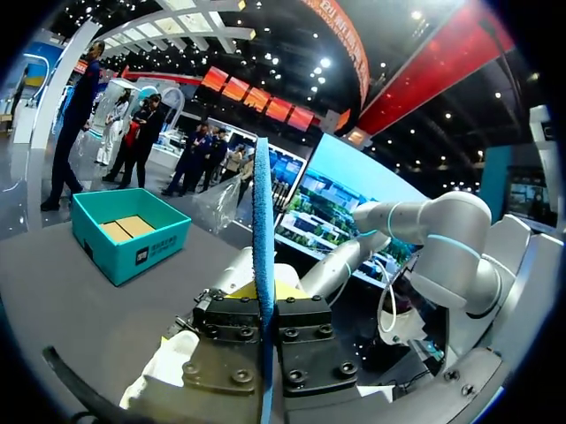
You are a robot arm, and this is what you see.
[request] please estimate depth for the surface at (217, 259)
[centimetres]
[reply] ~76.3 cm
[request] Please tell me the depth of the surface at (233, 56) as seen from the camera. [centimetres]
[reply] ~430.2 cm
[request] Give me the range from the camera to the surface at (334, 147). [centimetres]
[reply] ~206.8 cm
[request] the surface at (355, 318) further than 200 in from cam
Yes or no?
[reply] No
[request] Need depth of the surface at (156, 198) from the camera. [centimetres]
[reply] ~65.7 cm
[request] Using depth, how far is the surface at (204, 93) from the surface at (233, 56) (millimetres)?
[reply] ~1596 mm
